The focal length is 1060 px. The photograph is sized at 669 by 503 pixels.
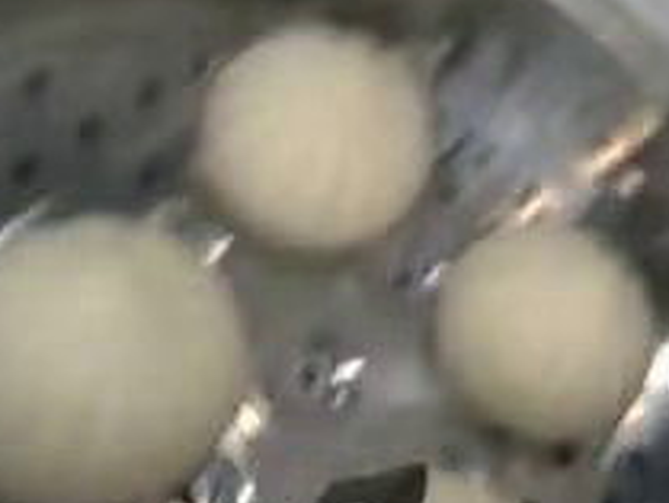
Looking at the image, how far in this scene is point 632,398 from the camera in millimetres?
334

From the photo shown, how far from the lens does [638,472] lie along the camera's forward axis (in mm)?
349

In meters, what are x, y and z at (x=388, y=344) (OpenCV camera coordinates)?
(0.019, 0.030, 0.349)

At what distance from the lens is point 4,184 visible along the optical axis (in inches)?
13.40

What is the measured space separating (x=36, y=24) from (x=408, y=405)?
0.167 meters

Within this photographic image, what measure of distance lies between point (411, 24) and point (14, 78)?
0.131 metres

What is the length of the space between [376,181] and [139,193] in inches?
2.88

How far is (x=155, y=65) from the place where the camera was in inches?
14.94

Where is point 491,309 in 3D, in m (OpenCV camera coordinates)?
(0.049, 0.018, 0.325)

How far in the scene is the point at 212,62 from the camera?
0.388 meters

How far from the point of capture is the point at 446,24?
15.25 inches

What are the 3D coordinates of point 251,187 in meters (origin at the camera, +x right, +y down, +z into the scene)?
(-0.023, -0.019, 0.333)

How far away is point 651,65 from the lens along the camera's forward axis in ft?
1.194

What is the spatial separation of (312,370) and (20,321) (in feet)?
0.302

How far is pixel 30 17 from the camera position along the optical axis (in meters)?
0.359

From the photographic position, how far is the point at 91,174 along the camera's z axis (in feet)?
1.148
